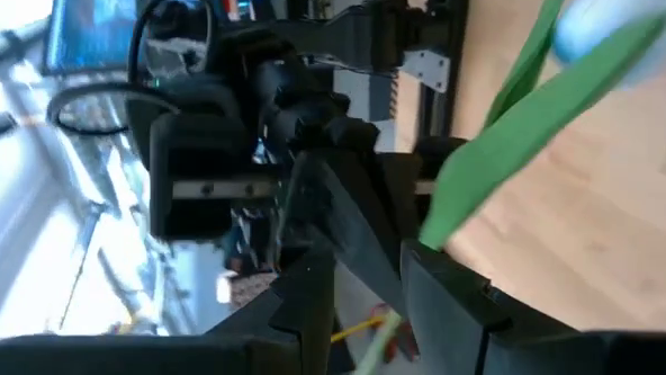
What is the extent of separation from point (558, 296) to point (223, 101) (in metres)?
0.425

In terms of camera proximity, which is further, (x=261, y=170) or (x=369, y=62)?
(x=369, y=62)

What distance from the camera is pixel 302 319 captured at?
0.060 metres

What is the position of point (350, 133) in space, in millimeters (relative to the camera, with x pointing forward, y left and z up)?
(196, -9, 29)

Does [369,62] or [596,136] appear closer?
[596,136]

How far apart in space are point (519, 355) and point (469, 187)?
8.1 cm

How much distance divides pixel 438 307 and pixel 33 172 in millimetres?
4537

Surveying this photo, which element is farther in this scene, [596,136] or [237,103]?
[596,136]

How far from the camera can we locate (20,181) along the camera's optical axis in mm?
3395

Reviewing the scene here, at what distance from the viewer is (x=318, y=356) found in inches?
2.66

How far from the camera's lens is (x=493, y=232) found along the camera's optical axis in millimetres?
521

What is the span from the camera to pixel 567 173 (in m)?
0.378

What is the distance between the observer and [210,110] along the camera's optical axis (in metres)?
0.237

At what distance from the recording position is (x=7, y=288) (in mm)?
3035

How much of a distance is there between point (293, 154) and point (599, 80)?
0.418 ft

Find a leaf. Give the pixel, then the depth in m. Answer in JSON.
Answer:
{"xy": [509, 152], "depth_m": 0.115}

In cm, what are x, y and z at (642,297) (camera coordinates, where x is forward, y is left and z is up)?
(32.1, -28.3, -10.1)

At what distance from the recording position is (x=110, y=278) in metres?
4.109
